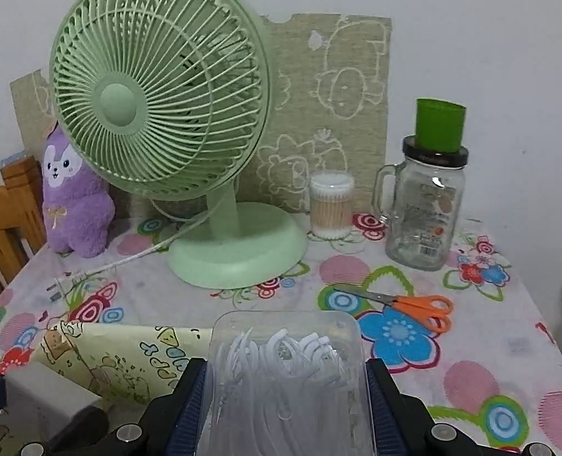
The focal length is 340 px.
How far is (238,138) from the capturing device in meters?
0.26

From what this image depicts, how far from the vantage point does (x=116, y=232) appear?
1.612 feet

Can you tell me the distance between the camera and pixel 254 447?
93 mm

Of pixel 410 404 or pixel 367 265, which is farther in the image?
pixel 367 265

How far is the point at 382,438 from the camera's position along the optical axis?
80 millimetres

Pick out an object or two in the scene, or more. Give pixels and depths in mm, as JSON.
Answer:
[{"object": "green cup", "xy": [440, 123], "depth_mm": 296}, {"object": "white charger", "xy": [51, 394], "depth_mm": 109}, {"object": "purple plush toy", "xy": [73, 195], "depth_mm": 404}, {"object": "flower cloth", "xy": [483, 378], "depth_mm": 234}, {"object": "handle", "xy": [379, 195], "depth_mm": 466}, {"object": "yellow cartoon box", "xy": [112, 350], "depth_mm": 184}]

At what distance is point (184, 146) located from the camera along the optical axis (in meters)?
0.25

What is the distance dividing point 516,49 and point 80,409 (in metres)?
0.58

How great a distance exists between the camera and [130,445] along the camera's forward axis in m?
0.06

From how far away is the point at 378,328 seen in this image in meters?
0.30

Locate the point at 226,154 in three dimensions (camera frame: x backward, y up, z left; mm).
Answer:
(-267, 59, 43)

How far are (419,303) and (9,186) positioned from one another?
65.3cm

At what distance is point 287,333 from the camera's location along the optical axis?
130mm

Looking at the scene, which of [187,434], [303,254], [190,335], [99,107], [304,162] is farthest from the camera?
[304,162]

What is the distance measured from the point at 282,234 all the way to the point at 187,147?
19.0 centimetres

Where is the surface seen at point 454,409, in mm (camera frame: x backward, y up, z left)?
(-213, -136, -136)

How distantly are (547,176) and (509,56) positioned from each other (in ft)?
0.69

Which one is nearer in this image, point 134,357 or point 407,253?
point 134,357
